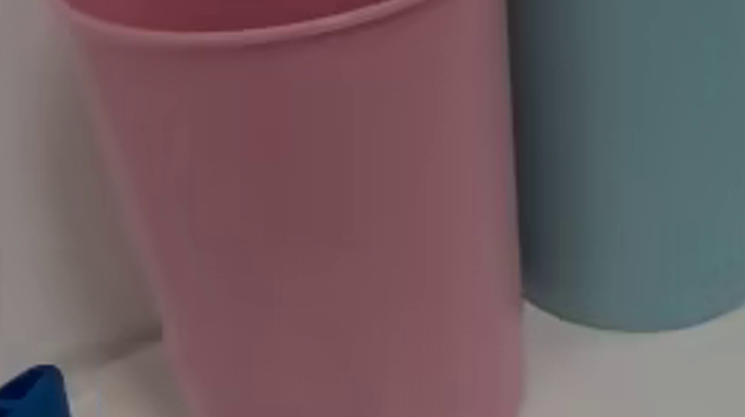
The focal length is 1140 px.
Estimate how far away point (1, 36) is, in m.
0.462
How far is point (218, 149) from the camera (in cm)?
36.6
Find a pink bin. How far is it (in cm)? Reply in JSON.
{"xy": [308, 131], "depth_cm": 36.6}
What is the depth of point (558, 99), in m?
0.482
